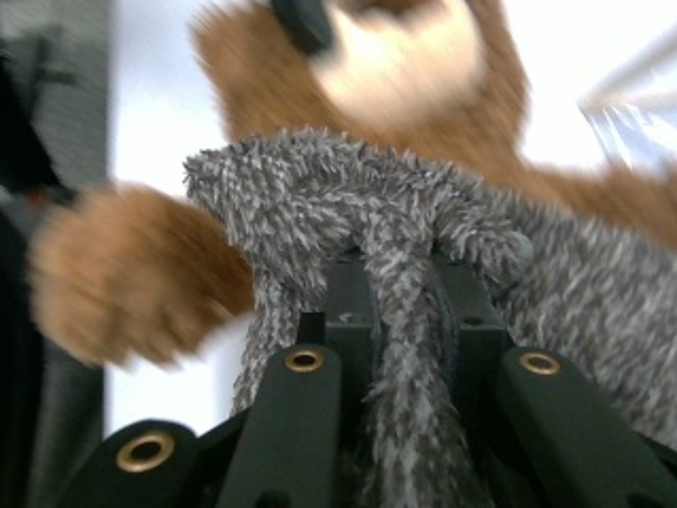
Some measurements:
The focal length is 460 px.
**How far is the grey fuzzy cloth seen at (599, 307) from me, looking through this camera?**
Looks like 9.7 cm.

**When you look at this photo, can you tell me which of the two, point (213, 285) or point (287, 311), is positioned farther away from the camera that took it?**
Point (213, 285).

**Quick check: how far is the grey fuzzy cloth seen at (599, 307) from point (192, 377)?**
It comes to 18.1 cm.

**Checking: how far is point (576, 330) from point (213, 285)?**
Around 10.9 cm.

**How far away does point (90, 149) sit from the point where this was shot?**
It's 111.3 cm away.

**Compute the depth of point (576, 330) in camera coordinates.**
It's 9.4 cm away.

